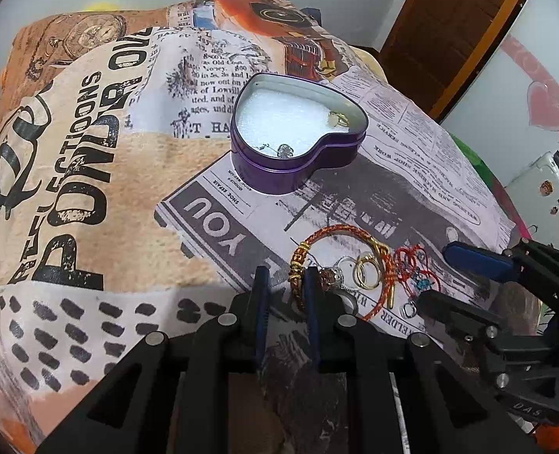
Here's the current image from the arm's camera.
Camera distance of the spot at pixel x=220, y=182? About 151mm
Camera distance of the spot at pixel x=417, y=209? About 154mm
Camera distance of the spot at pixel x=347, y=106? About 164mm
